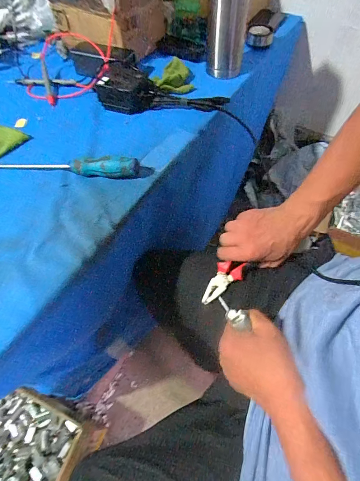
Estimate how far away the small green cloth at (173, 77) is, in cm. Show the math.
Endpoints: (166, 65), (192, 91)
True size ≈ 7.8 cm
Size in pixels = √((192 − 166)² + (91 − 65)²) = 37 px
Focal length ≈ 290 px
Depth = focal length × true size ÷ size in pixels = 290 × 7.8 ÷ 37 = 61.1 cm
